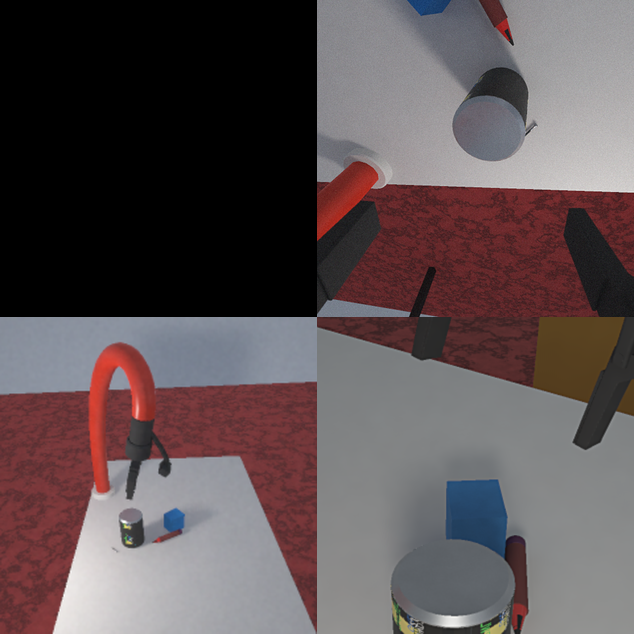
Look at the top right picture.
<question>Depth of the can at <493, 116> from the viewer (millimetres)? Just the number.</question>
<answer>198</answer>
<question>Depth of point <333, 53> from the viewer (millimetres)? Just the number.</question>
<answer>319</answer>
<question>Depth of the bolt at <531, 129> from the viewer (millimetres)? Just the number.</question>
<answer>312</answer>
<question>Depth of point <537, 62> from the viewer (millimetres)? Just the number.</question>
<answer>261</answer>
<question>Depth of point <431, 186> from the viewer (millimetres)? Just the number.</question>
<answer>1884</answer>
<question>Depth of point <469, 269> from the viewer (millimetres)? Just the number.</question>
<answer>2634</answer>
